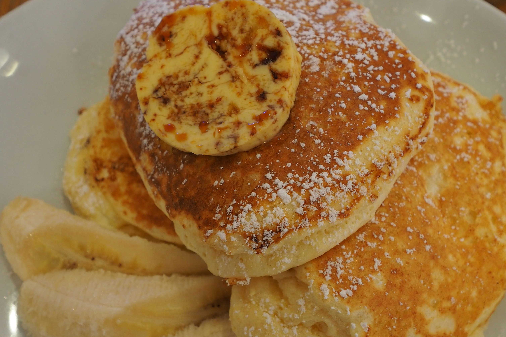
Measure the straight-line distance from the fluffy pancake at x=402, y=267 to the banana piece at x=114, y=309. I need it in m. About 0.101 m
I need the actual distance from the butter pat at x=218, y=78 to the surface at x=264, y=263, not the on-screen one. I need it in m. About 0.060 m
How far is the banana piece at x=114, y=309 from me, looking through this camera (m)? About 0.209 m
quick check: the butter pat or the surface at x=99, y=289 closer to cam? The butter pat
